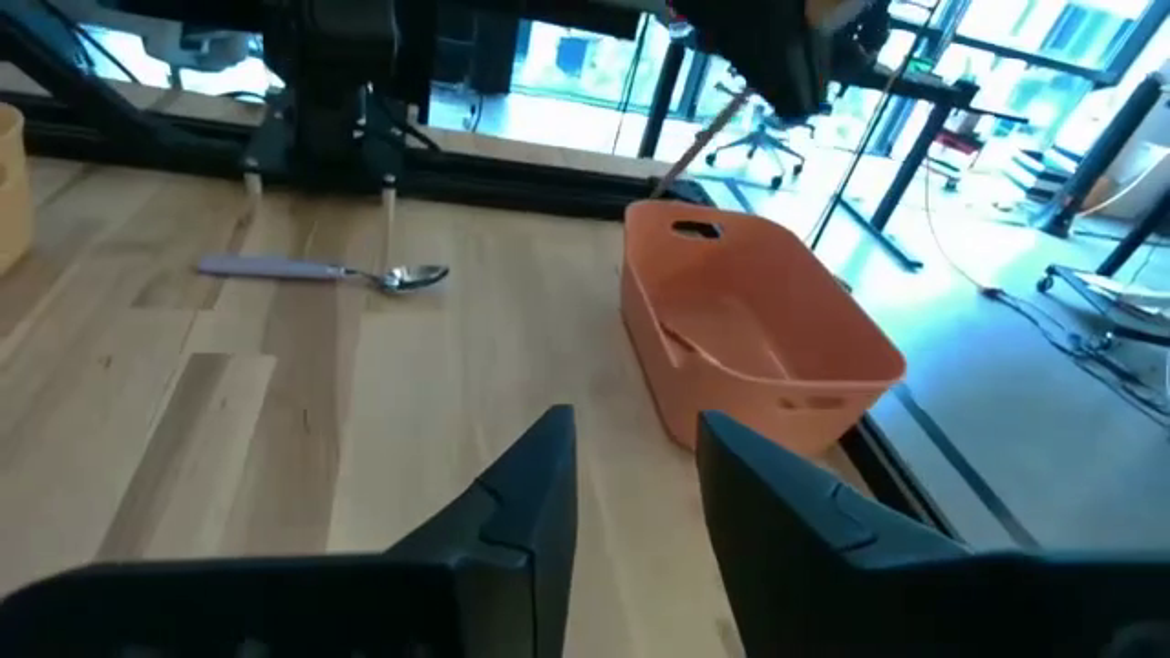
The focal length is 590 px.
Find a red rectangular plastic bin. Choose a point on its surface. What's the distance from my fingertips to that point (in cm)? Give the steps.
Where the fingertips would meet: pixel (653, 430), depth ≈ 10.9 cm
Red rectangular plastic bin: pixel (754, 339), depth ≈ 47.9 cm
Forward = object depth - fingertip depth = 47.9 - 10.9 = 37.0 cm
Right of the fingertips ≈ 11.7 cm
Down from the fingertips ≈ -1.1 cm
Distance = √(forward² + right² + down²) = √(37.0² + 11.7² + (-1.1)²) = 38.8 cm
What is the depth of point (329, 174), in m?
0.501
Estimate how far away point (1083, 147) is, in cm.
399.2
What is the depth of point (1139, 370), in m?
2.572
